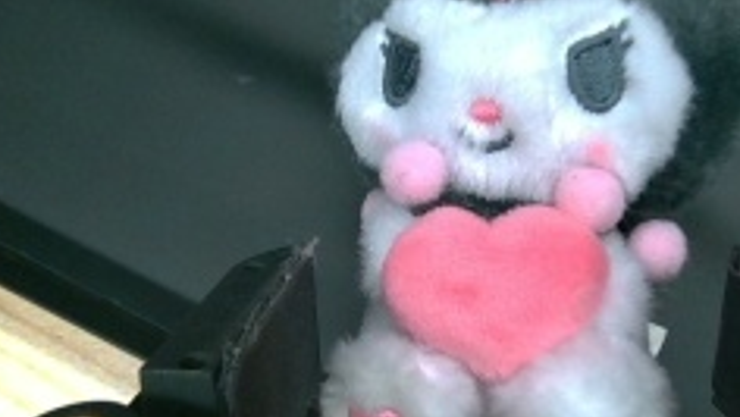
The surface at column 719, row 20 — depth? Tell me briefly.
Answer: The surface at column 719, row 20 sits about 0.098 meters away.
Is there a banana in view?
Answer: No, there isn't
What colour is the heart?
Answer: Pinkish red
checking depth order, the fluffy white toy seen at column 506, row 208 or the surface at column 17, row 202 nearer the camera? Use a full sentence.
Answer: The closer one is the fluffy white toy seen at column 506, row 208.
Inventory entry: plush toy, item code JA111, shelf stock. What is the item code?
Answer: The item code is JA111.
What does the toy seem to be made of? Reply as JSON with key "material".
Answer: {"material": "plush fabric"}
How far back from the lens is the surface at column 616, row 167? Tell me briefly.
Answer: The surface at column 616, row 167 sits about 0.098 meters away.
